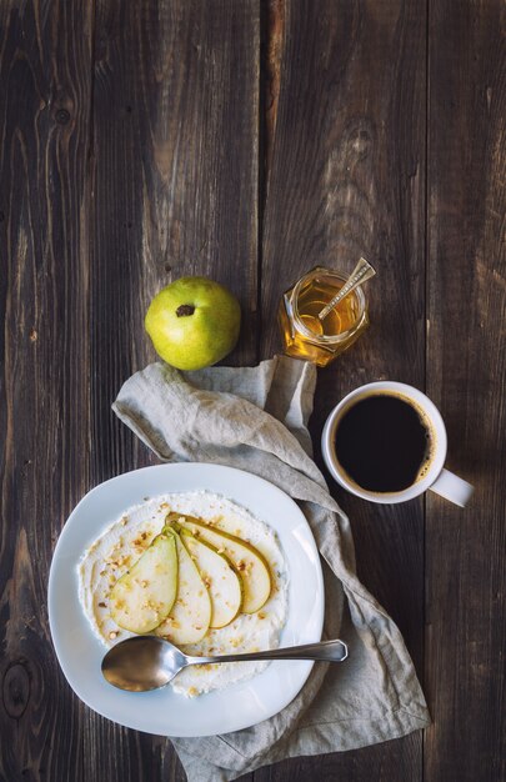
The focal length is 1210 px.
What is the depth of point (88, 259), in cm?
94.6
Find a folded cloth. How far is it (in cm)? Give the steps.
Location: (352, 615)
Edges: (218, 367), (349, 746)
Apparent span = sqrt((349 - 218)^2 + (746 - 367)^2) = 401 px
Real span ≈ 30.2 cm
Depth = focal length * real span / apparent span = 1210 * 30.2 / 401 = 91.1 cm
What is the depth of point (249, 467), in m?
0.914
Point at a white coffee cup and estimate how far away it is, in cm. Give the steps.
Location: (436, 461)
Edges: (334, 409), (471, 494)
Apparent span = sqrt((471 - 334)^2 + (494 - 409)^2) = 161 px
Real span ≈ 11.8 cm
Depth = focal length * real span / apparent span = 1210 * 11.8 / 161 = 88.7 cm
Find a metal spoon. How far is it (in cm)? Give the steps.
Location: (169, 661)
Edges: (101, 666), (346, 648)
Apparent span = sqrt((346 - 101)^2 + (666 - 648)^2) = 246 px
Real span ≈ 18.1 cm
Depth = focal length * real span / apparent span = 1210 * 18.1 / 246 = 89.0 cm
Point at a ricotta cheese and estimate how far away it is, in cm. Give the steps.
Location: (214, 641)
Edges: (106, 531), (279, 641)
Apparent span = sqrt((279 - 106)^2 + (641 - 531)^2) = 205 px
Real span ≈ 15.3 cm
Depth = focal length * real span / apparent span = 1210 * 15.3 / 205 = 90.3 cm
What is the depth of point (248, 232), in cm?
94.2
